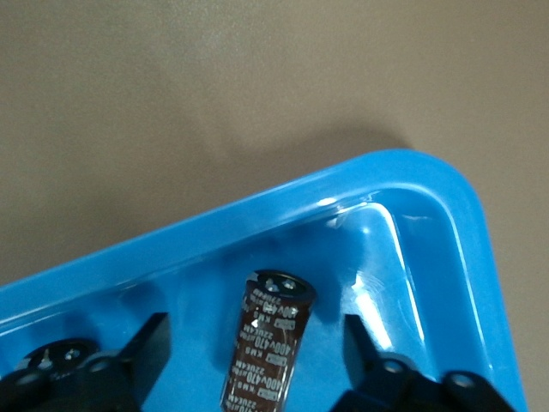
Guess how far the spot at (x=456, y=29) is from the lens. 13.6cm
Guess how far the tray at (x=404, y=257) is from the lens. 15.3cm
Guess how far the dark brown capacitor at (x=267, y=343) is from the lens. 12.7cm
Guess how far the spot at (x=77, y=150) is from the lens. 13.7cm
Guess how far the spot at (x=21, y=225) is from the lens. 14.2cm
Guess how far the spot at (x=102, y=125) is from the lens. 13.6cm
